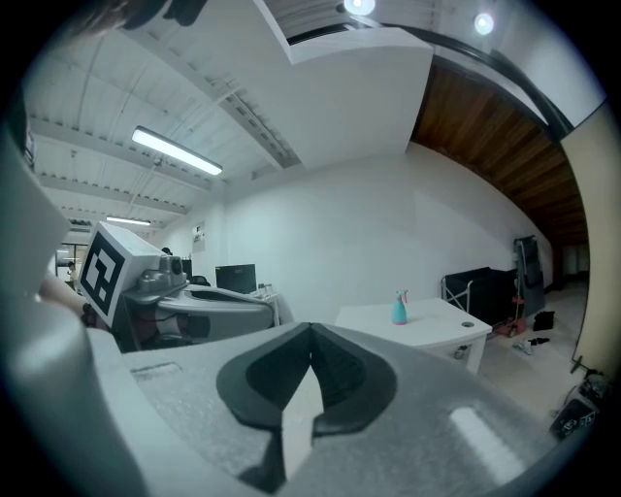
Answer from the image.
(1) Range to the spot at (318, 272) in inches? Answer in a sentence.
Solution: In this image, the depth of the spot at (318, 272) is roughly 75.6 in.
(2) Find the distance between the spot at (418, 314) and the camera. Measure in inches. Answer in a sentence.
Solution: The camera sees the spot at (418, 314) at a depth of 29.2 in.
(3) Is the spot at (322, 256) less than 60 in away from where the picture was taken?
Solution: no
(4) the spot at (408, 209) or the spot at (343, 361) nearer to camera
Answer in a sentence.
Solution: Comparing the spot at (408, 209) and the spot at (343, 361), the smaller distance from the camera belongs to the spot at (343, 361).
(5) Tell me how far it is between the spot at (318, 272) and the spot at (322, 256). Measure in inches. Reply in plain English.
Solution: Straight-line distance, the spot at (318, 272) to the spot at (322, 256): 8.4 in.
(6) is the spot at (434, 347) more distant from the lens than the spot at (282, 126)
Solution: no
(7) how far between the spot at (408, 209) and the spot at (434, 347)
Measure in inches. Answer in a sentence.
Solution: The distance from the spot at (408, 209) to the spot at (434, 347) is 64.4 in.
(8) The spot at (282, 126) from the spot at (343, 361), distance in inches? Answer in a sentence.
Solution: The distance separating the spot at (282, 126) and the spot at (343, 361) is roughly 68.0 in.
